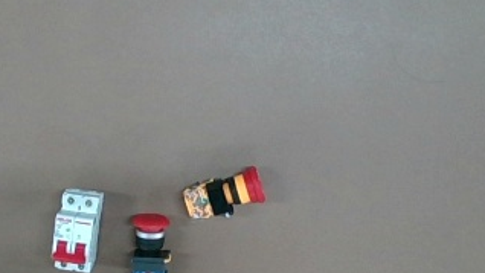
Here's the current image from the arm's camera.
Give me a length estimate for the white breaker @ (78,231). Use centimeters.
7.9 cm
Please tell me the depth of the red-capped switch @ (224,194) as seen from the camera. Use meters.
0.583 m
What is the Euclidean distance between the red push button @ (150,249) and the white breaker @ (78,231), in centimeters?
8.0 cm
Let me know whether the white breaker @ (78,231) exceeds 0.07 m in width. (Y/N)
N
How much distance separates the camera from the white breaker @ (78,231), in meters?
0.555 m
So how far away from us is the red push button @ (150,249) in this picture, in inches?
23.4 in
